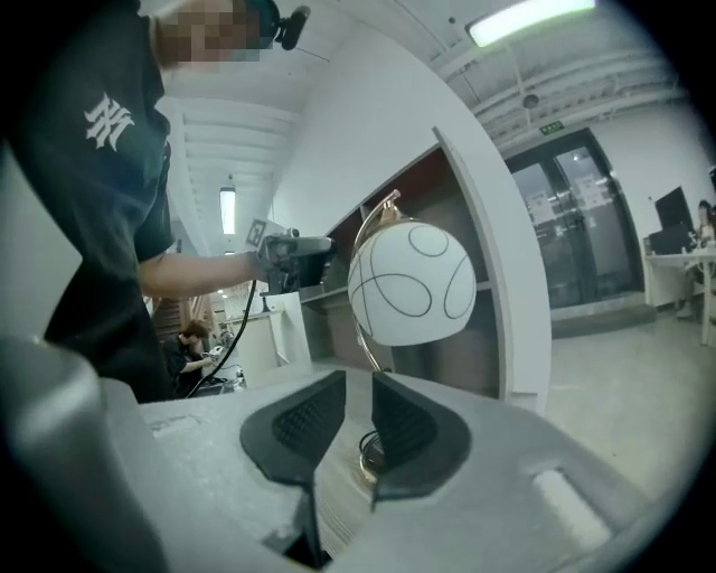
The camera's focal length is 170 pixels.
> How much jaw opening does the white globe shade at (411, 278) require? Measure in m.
Something like 0.109 meters.
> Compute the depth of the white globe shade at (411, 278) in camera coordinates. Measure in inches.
Depth: 4.8 inches.
